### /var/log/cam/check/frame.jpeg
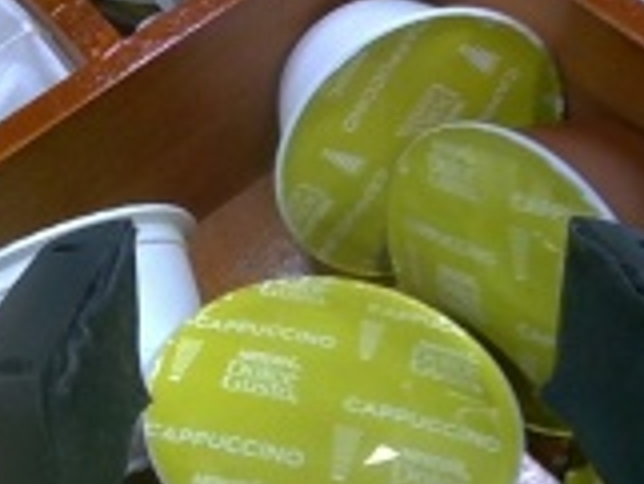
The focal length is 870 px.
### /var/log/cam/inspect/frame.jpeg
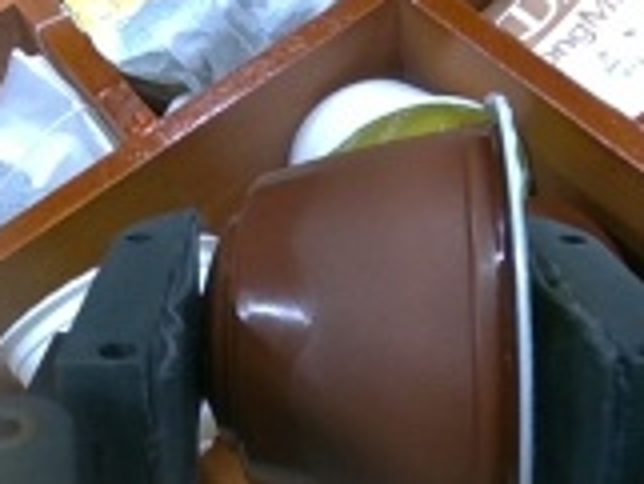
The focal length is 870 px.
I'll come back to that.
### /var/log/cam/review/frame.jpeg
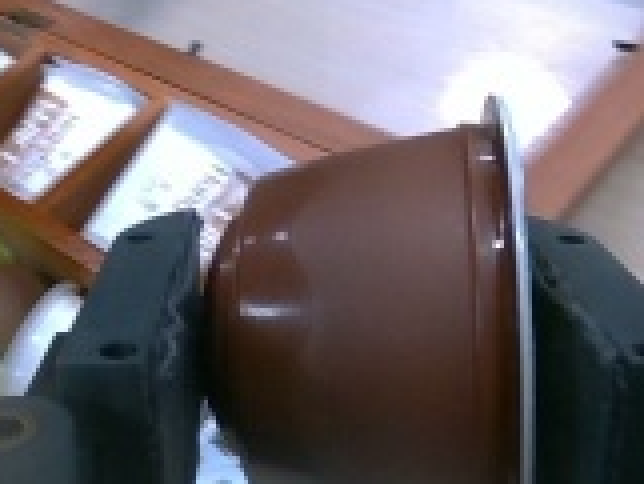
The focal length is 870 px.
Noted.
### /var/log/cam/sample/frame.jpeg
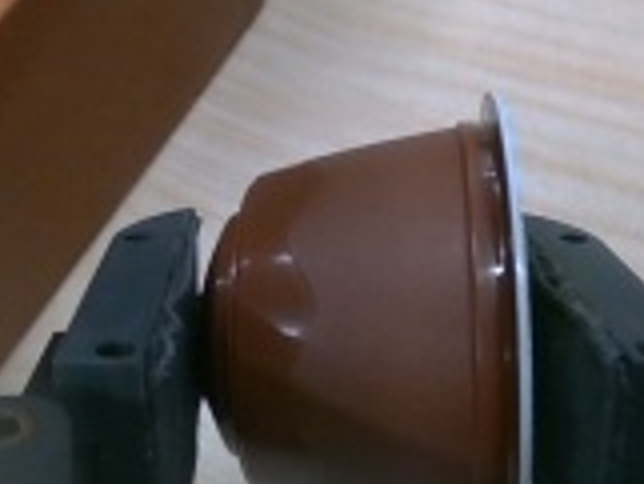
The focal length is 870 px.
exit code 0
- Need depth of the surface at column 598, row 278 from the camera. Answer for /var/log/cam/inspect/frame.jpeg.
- ~0.087 metres.
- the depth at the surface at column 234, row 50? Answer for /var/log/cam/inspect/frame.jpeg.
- ~0.191 metres.
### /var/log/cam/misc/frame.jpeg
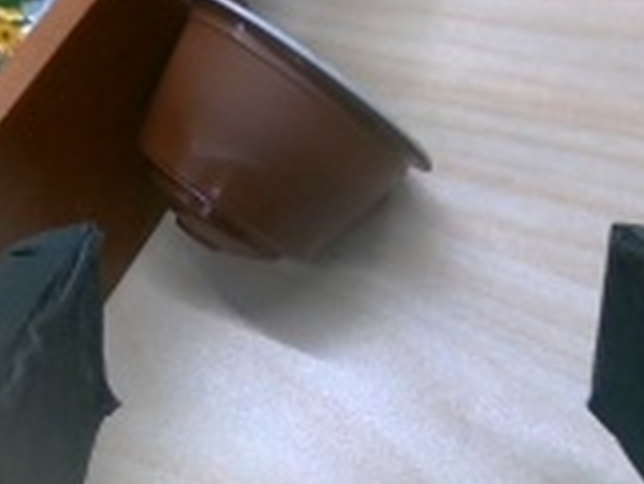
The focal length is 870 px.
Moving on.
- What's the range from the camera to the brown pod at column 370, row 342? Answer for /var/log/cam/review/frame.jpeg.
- ~0.085 metres.
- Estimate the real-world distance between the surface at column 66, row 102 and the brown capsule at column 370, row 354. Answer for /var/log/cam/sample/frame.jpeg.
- ~0.074 metres.
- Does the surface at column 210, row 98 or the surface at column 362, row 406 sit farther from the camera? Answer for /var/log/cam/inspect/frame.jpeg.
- The surface at column 210, row 98.
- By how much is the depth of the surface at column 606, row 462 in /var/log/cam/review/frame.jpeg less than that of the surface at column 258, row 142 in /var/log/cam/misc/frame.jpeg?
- 0.065 metres.
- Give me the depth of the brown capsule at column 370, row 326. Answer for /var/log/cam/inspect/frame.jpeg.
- ~0.086 metres.
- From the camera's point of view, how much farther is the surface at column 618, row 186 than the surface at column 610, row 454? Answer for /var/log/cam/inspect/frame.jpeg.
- ~0.087 metres.
